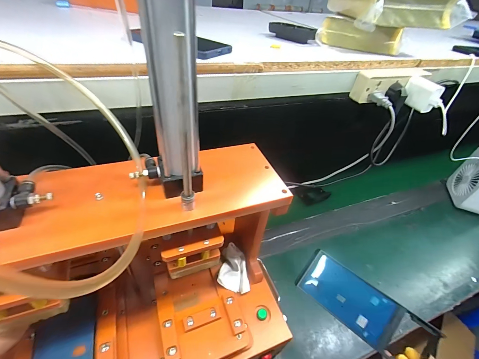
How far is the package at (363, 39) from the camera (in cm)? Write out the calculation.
Endpoints: (319, 28), (401, 44)
Actual span: about 17.5 cm
Apparent span = sqrt((401 - 319)^2 + (44 - 28)^2) = 84 px
Focal length: about 240 px
Distance from the camera = focal length * actual span / apparent span = 240 * 17.5 / 84 = 50.0 cm
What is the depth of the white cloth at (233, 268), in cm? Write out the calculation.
Endpoints: (231, 242), (240, 294)
Actual span: about 9.6 cm
Apparent span = sqrt((240 - 231)^2 + (294 - 242)^2) = 53 px
Distance from the camera = focal length * actual span / apparent span = 240 * 9.6 / 53 = 43.5 cm
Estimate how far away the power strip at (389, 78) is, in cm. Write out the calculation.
Endpoints: (350, 98), (419, 68)
Actual span: about 14.9 cm
Apparent span = sqrt((419 - 350)^2 + (98 - 68)^2) = 75 px
Distance from the camera = focal length * actual span / apparent span = 240 * 14.9 / 75 = 47.7 cm
